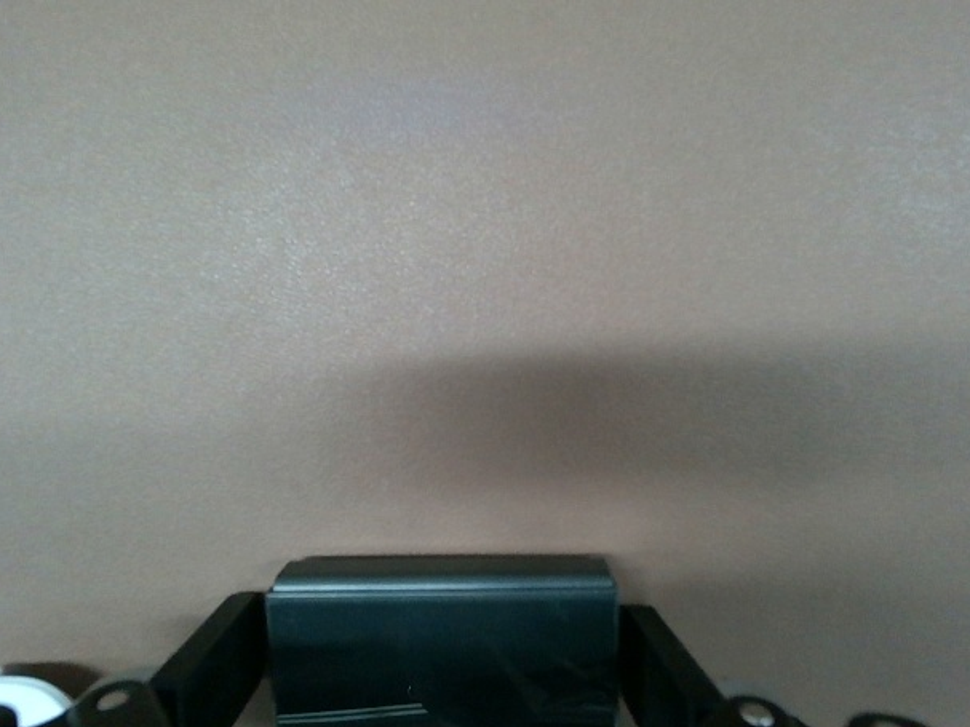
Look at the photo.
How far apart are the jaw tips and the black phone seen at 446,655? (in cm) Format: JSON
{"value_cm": 4.2}
